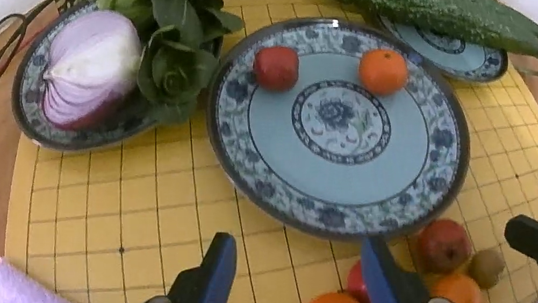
When the red fruit at (275, 65) is pulled away from the large orange at (460, 289), which side of the red fruit at (275, 65) goes first, right or left?
Answer: left
If you crop this photo a little at a time from the top edge, which of the large orange at (460, 289) or the red fruit at (275, 65) gets cut off first?
Answer: the red fruit
If this photo were rotated 90 degrees counterclockwise, would the red fruit at (275, 65) be below or above the large orange at (460, 289)?
Answer: below
